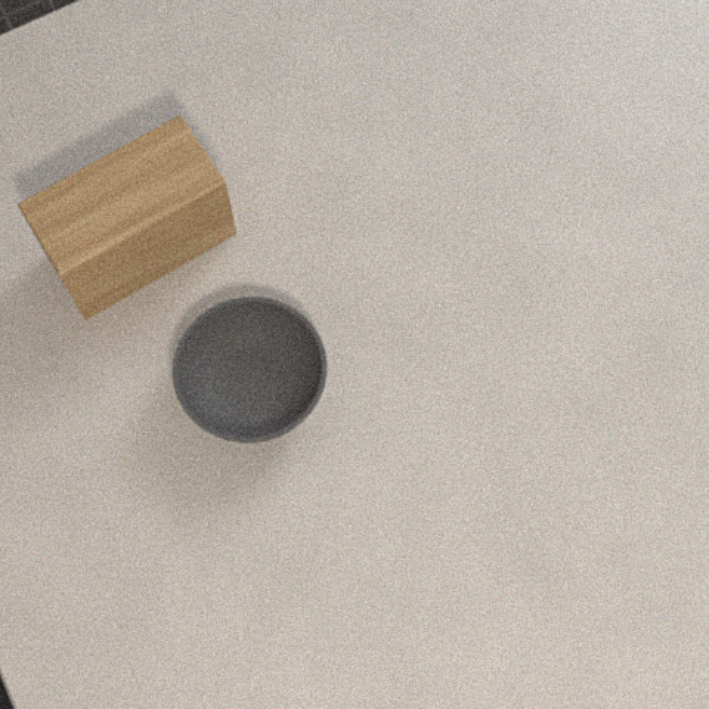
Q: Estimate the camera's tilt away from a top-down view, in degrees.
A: 20 degrees.
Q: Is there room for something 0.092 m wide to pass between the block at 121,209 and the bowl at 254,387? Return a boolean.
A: False
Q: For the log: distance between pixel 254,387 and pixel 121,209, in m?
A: 0.131 m.
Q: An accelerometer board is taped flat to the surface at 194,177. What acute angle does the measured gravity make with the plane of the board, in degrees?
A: 90 degrees.
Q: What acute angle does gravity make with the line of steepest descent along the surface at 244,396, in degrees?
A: 90 degrees.
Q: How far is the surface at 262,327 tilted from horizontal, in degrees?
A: 49 degrees.
